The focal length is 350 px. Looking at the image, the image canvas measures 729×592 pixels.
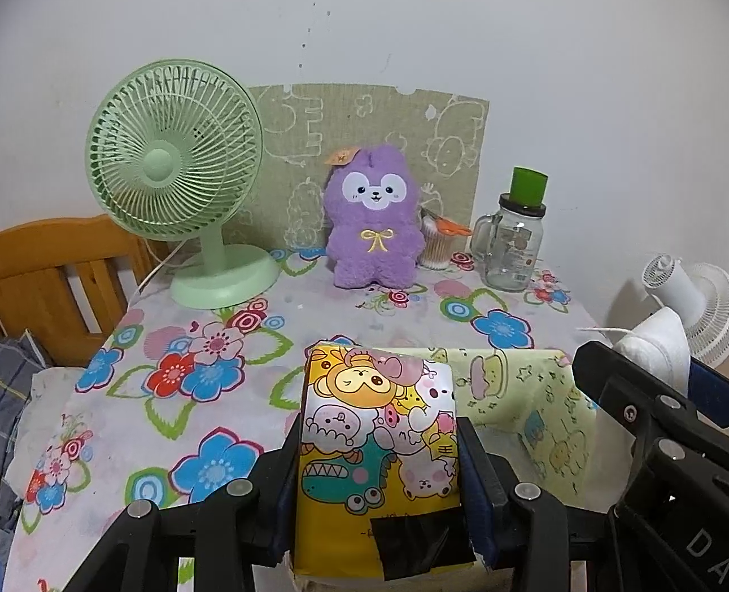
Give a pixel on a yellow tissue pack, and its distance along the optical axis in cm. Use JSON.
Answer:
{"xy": [371, 390], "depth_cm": 10.4}

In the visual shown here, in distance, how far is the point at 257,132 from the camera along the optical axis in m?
0.33

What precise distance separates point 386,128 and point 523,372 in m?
0.43

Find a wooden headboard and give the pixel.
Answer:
(38, 272)

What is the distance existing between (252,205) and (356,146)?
19.8 centimetres

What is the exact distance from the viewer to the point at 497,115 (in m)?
0.49

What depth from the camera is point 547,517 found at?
5.7 centimetres

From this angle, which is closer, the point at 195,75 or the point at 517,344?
the point at 195,75

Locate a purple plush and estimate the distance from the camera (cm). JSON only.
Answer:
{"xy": [374, 221], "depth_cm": 46.4}

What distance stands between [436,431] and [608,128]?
698 millimetres

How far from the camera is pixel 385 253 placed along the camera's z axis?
46.9cm

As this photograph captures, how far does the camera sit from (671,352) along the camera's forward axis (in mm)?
90

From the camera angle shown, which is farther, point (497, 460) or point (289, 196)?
point (289, 196)

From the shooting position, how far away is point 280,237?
595 mm

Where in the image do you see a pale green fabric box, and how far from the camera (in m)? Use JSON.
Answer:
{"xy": [546, 407], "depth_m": 0.238}

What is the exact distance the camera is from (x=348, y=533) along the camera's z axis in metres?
0.07

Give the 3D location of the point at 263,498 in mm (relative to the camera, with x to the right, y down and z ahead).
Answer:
(-25, 48, 70)

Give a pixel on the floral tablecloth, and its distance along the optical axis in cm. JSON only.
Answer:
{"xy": [162, 390], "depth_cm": 31.2}

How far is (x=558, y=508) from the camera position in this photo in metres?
0.06

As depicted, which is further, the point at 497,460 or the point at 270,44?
the point at 270,44

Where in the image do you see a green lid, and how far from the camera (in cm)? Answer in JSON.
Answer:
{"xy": [529, 188], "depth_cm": 43.1}

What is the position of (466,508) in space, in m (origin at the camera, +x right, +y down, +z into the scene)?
(0.028, 0.059, 0.081)
